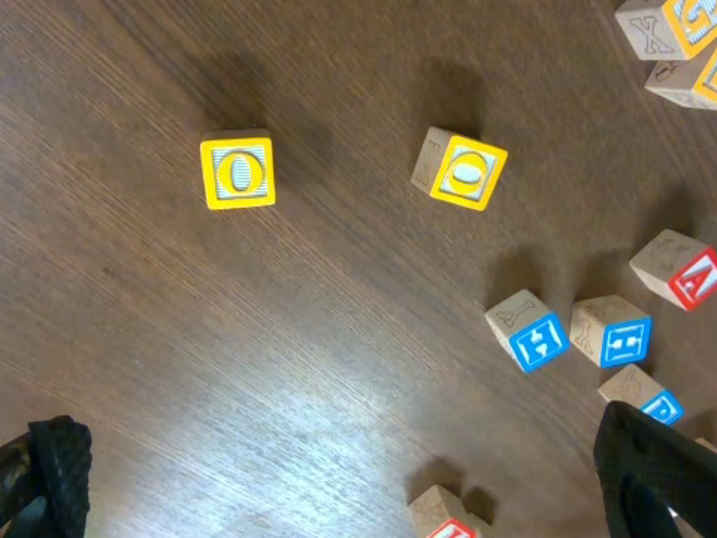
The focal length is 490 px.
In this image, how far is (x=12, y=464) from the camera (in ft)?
0.233

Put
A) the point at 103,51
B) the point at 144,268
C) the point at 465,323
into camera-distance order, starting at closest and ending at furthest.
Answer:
the point at 103,51 < the point at 144,268 < the point at 465,323

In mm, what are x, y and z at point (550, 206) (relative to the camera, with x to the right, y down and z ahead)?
(108, -35, 282)

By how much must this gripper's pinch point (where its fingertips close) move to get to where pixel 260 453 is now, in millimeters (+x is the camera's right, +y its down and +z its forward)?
(-57, 86, 216)

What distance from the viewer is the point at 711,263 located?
28.2 centimetres

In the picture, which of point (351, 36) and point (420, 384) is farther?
point (420, 384)

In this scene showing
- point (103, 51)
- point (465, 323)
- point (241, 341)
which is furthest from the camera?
point (465, 323)

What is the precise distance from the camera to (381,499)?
1.147ft

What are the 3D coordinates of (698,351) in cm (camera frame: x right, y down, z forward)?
(23.7, 5.8, 35.2)

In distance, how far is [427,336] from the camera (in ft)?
0.986

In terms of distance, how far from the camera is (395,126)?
24.5 cm

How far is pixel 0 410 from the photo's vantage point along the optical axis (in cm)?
26.1

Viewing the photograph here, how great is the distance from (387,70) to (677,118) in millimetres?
167

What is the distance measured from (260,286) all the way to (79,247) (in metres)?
0.094

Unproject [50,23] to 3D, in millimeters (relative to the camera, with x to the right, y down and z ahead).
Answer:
(-131, -104, 196)

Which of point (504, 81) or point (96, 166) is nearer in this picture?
point (96, 166)

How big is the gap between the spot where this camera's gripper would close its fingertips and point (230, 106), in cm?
17.8

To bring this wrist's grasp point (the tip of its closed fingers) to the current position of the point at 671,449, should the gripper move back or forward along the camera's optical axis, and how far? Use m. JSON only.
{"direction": "back", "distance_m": 0.021}

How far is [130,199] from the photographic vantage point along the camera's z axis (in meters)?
0.232

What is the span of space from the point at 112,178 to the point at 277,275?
3.75 inches

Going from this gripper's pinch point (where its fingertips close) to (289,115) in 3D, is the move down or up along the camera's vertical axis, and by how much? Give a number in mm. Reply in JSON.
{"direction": "up", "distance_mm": 108}

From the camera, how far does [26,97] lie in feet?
0.672

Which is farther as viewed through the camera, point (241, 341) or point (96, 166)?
point (241, 341)

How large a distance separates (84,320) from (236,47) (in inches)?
6.37

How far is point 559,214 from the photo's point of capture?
0.935 feet

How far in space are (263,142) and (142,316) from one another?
12.2cm

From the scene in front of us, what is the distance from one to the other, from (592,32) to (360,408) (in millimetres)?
246
